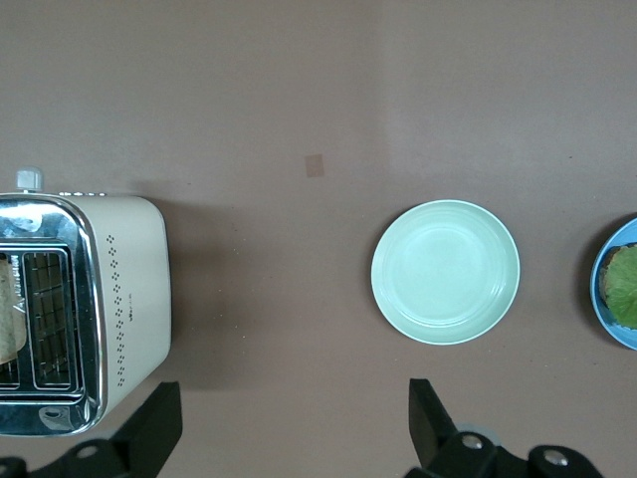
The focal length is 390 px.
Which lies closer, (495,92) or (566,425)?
(495,92)

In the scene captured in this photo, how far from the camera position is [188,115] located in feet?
1.724

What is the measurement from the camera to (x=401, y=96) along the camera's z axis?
51.4 centimetres

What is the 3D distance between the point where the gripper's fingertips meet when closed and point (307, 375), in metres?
0.423

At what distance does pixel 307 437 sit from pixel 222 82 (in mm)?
526

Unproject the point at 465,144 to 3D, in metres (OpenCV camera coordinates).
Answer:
(0.194, -0.133, 0.519)

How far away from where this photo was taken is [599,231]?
0.527m

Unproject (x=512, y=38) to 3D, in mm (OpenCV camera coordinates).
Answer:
(250, -269, 501)

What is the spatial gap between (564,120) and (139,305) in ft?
1.939

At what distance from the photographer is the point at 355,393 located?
56.7 cm

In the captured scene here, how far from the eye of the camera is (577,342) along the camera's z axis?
21.51 inches

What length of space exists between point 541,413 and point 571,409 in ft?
0.141

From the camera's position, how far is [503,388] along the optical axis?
558 millimetres

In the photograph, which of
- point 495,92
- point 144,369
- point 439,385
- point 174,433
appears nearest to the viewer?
point 174,433

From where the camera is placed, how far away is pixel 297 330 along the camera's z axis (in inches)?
21.96

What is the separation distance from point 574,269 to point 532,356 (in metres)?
0.136

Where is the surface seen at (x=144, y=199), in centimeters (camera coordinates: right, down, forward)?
(-23.9, -5.9, 51.9)

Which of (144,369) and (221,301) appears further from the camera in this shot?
(221,301)

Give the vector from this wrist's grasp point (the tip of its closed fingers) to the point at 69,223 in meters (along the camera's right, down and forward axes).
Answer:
(-0.228, -0.081, 0.198)

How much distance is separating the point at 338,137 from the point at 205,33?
226mm

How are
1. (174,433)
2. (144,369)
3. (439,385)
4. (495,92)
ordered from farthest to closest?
(439,385) > (495,92) > (144,369) > (174,433)

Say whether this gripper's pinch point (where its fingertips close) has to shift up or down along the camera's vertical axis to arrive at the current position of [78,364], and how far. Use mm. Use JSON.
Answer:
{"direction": "down", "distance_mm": 59}

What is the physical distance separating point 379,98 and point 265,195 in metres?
0.203

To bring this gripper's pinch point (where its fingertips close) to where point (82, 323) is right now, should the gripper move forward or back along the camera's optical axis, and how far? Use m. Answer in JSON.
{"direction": "forward", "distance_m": 0.212}

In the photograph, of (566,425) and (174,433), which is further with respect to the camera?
(566,425)

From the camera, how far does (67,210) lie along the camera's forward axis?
36.3cm

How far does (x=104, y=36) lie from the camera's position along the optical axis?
1.694ft
